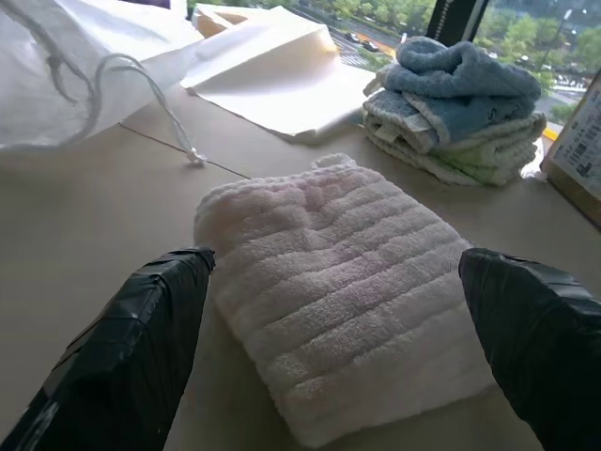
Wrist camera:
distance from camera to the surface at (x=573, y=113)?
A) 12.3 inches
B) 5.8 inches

A

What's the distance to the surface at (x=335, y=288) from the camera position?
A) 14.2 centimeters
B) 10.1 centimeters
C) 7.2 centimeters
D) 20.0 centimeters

A

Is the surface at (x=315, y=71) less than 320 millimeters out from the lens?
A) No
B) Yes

A

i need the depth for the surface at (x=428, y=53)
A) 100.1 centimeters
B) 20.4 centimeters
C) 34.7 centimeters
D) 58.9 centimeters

C

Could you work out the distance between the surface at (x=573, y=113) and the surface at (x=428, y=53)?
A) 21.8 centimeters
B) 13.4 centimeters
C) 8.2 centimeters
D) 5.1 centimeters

B

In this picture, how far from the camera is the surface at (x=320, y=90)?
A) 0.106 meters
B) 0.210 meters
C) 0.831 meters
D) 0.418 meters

D

